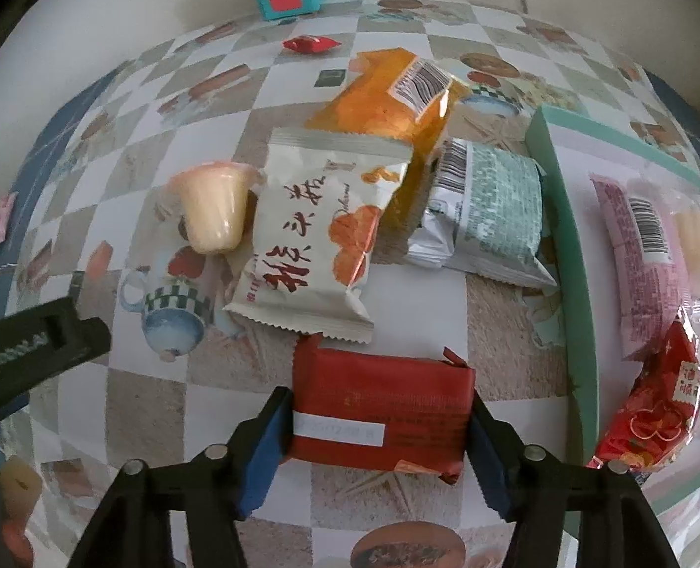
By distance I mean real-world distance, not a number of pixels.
From the spot at [199, 121] to the spot at [468, 297] it is 22.6 cm.
The spot at [361, 549] is at a depth of 9.7 cm.
The scene depth at the spot at [443, 103] is 13.6 cm.
The range from the camera to the spot at [151, 387] is 13.0 cm.
Of the spot at [199, 121] and the spot at [468, 297], the more distant from the viewpoint is the spot at [199, 121].
